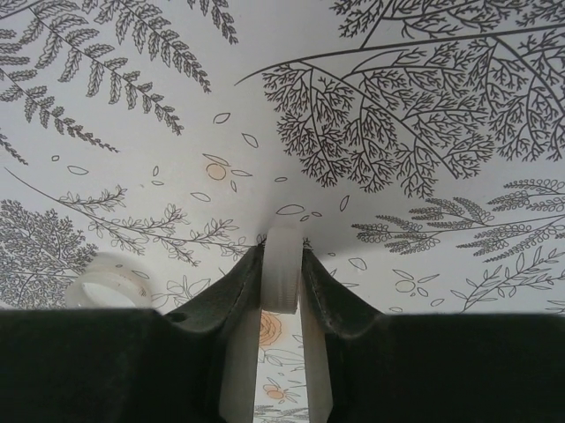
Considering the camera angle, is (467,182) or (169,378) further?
(467,182)

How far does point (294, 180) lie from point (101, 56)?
2.98 inches

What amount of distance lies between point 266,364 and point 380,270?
0.101m

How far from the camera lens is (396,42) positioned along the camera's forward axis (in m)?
0.098

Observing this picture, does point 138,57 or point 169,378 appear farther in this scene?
point 138,57

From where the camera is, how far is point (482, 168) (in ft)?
0.380

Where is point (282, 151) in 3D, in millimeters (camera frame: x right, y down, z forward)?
(0, -21, 122)

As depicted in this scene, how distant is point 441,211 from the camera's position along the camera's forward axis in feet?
0.418

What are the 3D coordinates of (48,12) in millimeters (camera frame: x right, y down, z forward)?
(-72, -61, 106)

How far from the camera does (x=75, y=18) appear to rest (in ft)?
0.347

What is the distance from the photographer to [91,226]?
0.516 ft

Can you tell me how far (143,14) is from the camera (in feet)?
0.336

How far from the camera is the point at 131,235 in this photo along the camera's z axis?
158 mm

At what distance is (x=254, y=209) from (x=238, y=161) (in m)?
0.022

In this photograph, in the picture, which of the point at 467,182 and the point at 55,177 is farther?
the point at 55,177

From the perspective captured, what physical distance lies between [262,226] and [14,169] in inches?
4.20

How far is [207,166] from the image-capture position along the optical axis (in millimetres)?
130

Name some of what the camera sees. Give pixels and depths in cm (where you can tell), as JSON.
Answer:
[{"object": "white ring-shaped cap", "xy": [108, 289]}, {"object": "small white ribbed cap", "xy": [284, 273], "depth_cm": 13.6}]
